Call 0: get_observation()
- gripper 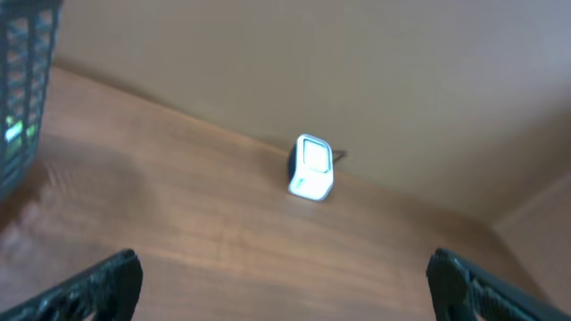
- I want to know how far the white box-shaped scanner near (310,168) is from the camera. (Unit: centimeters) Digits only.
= 62.9
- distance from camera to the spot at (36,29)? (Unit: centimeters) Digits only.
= 25.5
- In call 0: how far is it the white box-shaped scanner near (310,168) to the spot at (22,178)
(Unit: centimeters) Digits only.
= 47.3
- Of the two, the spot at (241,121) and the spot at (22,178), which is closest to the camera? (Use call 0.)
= spot at (22,178)
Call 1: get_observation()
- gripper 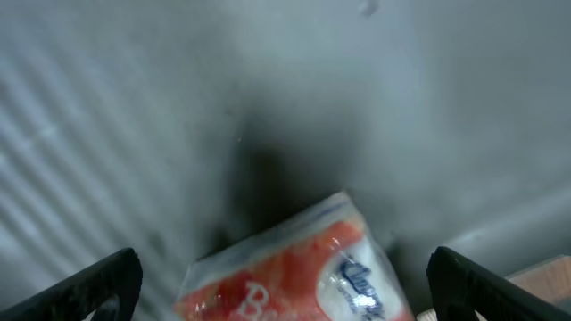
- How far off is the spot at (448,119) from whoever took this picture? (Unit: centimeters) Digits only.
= 11.1
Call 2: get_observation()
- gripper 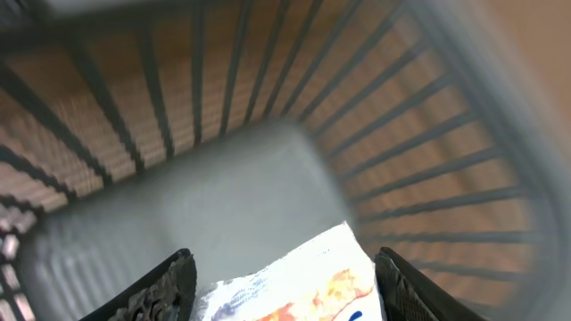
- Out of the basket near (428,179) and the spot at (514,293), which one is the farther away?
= basket near (428,179)
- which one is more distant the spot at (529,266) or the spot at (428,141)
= spot at (428,141)
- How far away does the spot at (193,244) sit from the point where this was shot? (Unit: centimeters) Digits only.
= 34.6
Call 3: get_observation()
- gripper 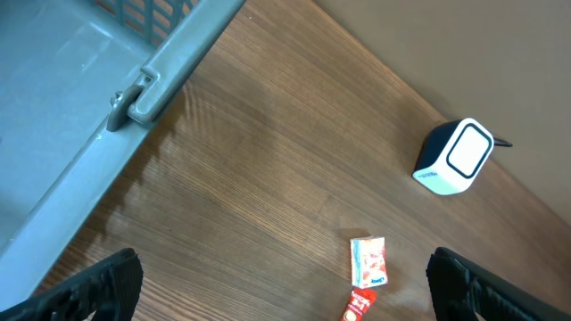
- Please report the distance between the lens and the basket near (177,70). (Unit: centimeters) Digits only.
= 20.0
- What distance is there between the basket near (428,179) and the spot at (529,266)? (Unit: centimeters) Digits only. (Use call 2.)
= 10.6
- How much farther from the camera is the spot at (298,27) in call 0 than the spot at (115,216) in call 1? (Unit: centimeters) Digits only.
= 46.8
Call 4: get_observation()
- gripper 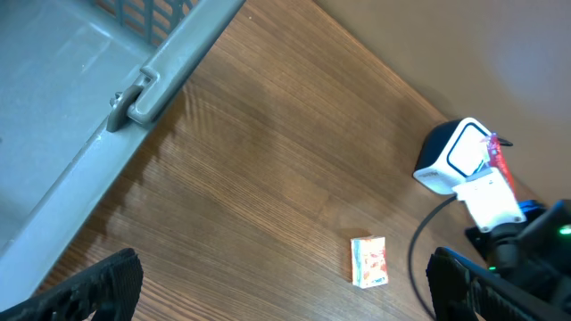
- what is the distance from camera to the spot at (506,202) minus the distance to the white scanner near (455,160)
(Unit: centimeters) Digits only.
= -11.6
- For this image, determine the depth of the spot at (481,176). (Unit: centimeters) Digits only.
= 38.8
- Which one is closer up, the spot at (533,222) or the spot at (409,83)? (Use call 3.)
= spot at (409,83)
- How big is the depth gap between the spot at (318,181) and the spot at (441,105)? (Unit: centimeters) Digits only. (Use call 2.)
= 17.7
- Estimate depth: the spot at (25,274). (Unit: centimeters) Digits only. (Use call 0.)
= 31.3
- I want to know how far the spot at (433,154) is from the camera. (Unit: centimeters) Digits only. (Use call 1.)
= 11.5
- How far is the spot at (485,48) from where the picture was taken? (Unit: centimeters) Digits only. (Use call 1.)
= 10.4
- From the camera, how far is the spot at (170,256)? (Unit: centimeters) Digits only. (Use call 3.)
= 36.4
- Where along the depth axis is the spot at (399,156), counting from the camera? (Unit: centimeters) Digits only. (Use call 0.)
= 80.1
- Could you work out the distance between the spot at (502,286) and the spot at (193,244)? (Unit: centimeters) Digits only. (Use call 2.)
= 30.4
